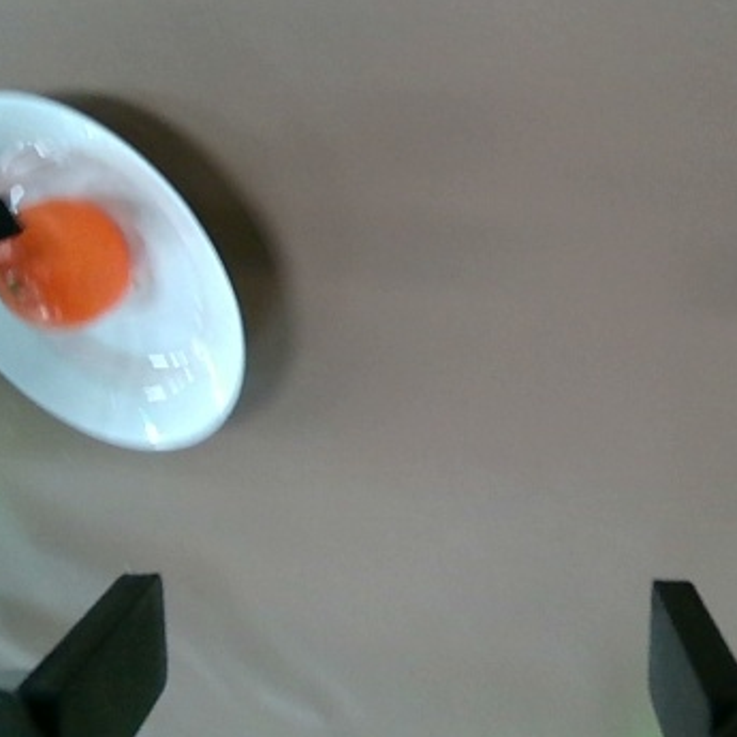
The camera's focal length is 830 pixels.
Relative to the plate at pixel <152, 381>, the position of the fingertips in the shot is lower.
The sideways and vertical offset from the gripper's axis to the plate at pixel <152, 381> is 18.3 cm to the left and 3.3 cm down.
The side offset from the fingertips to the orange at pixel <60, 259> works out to 20.3 cm to the left.
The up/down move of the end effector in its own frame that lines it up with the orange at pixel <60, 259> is 4.8 cm up.
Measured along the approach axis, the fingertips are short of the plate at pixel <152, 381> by 35.1 cm.
